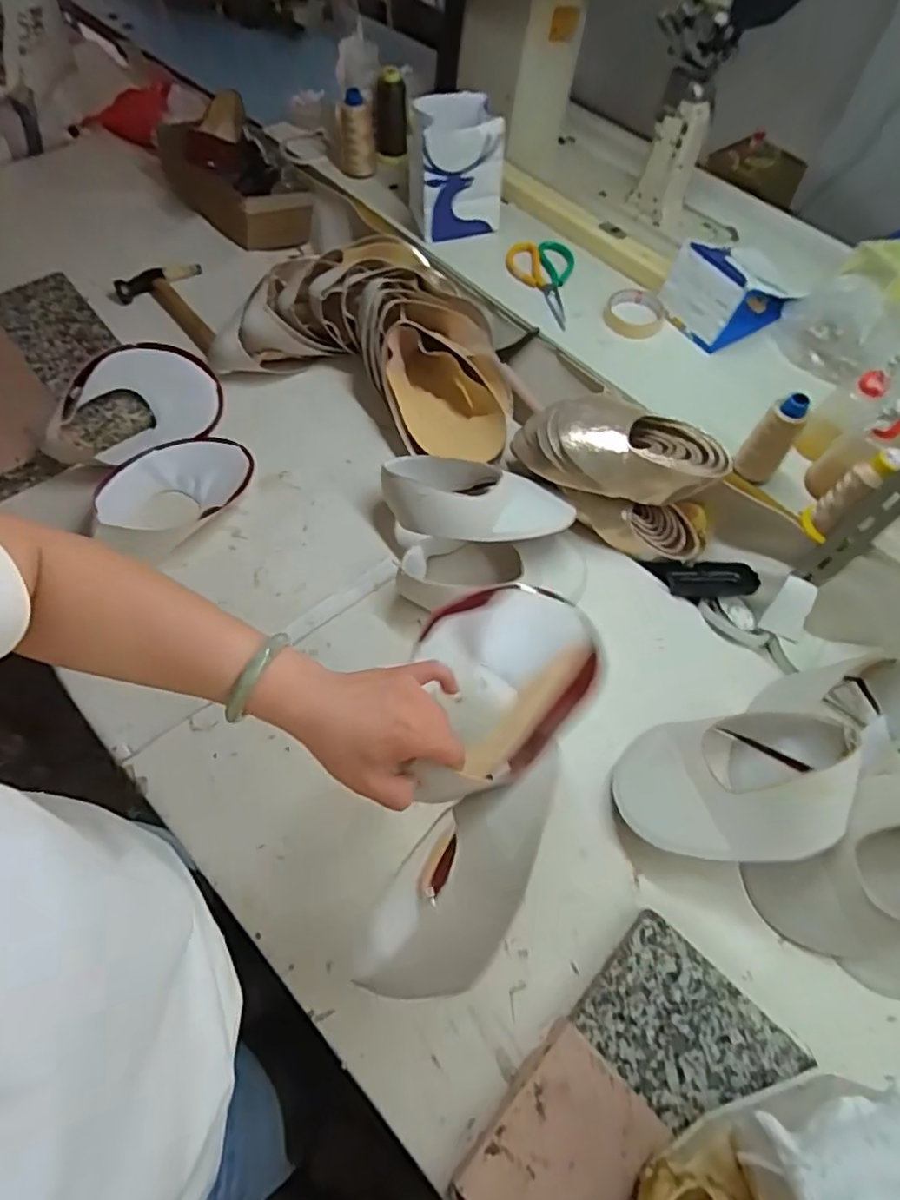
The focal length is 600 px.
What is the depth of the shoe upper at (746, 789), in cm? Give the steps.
Edge pixels: (611, 784), (857, 784)
Real size: about 24.6 cm
Size in the image = 857 - 611 = 246 px
Depth = focal length * real size / size in the image = 600 * 24.6 / 246 = 60.0 cm
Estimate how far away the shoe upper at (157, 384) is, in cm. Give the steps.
Edge pixels: (42, 450), (220, 385)
Real size: about 25.9 cm
Size in the image = sqrt((220 - 42)^2 + (450 - 385)^2) = 189 px
Depth = focal length * real size / size in the image = 600 * 25.9 / 189 = 82.2 cm
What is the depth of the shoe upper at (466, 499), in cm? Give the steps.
Edge pixels: (381, 490), (575, 515)
Real size: about 24.6 cm
Size in the image = sqrt((575 - 381)^2 + (515 - 490)^2) = 196 px
Depth = focal length * real size / size in the image = 600 * 24.6 / 196 = 75.3 cm
